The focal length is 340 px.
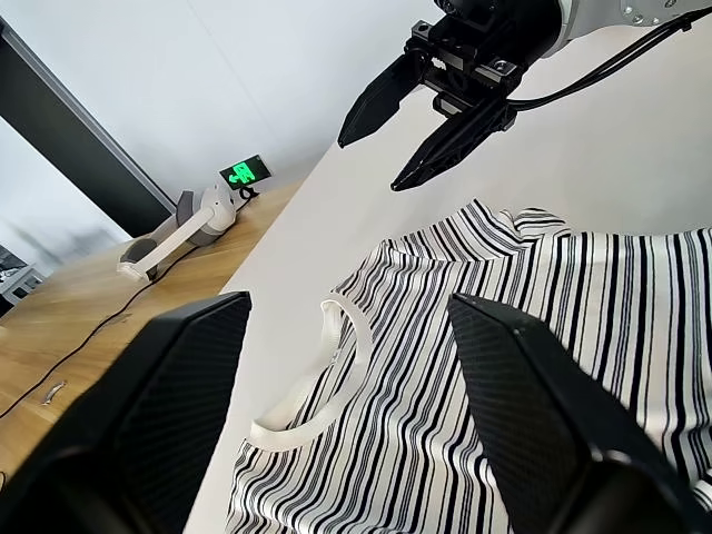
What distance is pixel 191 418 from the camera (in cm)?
6.7

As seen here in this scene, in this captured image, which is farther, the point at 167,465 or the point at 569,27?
the point at 569,27

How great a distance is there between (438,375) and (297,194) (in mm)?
584

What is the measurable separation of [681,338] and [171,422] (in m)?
0.27

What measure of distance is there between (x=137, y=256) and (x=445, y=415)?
2.522ft

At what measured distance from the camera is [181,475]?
64 mm

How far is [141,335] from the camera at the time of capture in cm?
6.6

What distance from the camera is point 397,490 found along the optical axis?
21.2cm

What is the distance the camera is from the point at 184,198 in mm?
752

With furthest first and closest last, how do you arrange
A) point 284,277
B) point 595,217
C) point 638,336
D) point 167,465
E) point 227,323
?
1. point 284,277
2. point 595,217
3. point 638,336
4. point 227,323
5. point 167,465

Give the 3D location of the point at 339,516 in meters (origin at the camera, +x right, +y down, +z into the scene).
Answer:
(-0.011, 0.146, 0.213)

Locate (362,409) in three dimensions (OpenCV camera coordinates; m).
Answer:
(0.003, 0.099, 0.267)

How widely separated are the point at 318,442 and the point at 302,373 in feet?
0.26

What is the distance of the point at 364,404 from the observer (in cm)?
27.0

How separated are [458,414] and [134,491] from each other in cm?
21.0

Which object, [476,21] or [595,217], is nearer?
[476,21]

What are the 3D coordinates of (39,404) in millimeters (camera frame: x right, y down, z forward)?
(-544, 204, 570)

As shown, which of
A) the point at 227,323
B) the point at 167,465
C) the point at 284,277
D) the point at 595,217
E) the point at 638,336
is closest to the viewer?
the point at 167,465

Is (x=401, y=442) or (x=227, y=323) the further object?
(x=401, y=442)

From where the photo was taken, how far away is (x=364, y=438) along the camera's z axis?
24.9 cm

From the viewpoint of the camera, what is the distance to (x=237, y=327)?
0.09m

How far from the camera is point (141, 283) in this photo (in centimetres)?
79.2

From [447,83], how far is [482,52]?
3.3cm
